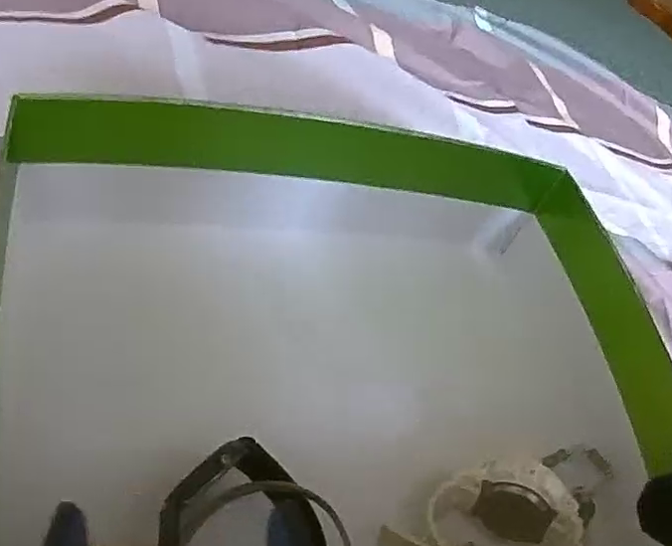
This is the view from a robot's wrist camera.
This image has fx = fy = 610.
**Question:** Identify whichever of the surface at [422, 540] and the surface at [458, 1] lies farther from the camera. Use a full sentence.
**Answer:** Seen from the camera, of the surface at [422, 540] and the surface at [458, 1] the further one is the surface at [458, 1].

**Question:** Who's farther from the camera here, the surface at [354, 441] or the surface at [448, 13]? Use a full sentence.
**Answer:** Of the surface at [354, 441] and the surface at [448, 13], the one with the larger depth is the surface at [448, 13].

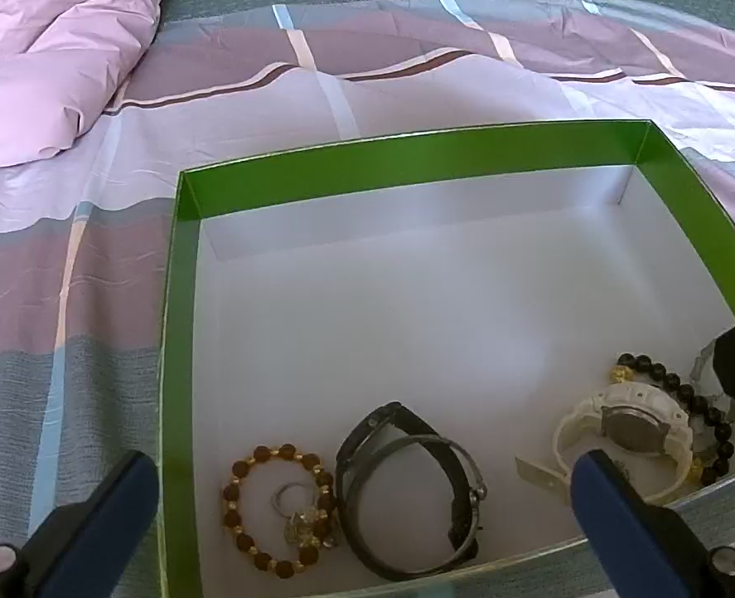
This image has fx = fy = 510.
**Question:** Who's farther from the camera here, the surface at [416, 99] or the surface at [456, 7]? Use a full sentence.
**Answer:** Of the surface at [416, 99] and the surface at [456, 7], the one with the larger depth is the surface at [456, 7].

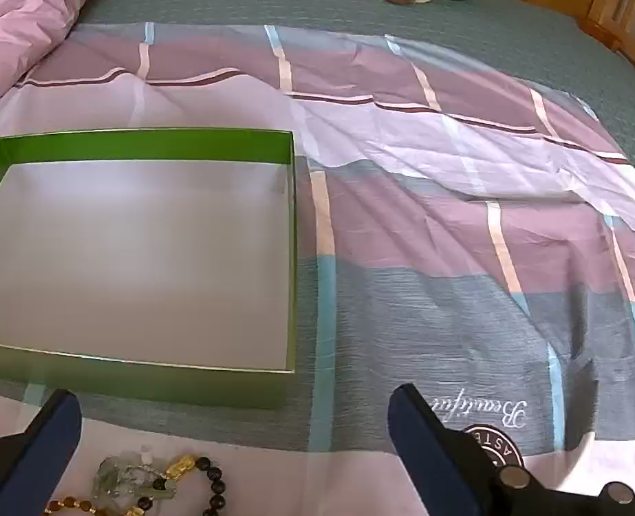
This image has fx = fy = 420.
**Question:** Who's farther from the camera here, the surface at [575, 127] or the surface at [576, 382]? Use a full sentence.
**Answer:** Of the surface at [575, 127] and the surface at [576, 382], the one with the larger depth is the surface at [575, 127].

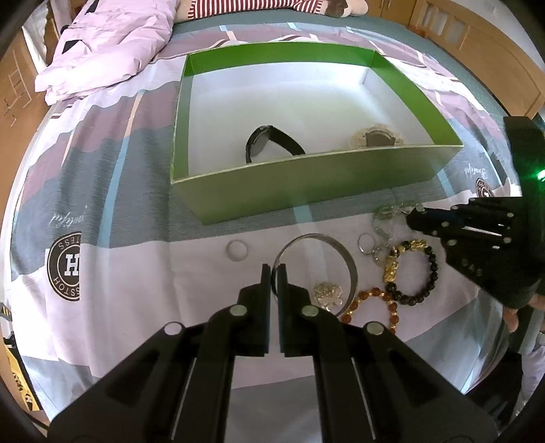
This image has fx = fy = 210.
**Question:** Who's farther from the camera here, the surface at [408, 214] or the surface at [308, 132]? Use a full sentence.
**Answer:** Of the surface at [408, 214] and the surface at [308, 132], the one with the larger depth is the surface at [308, 132].

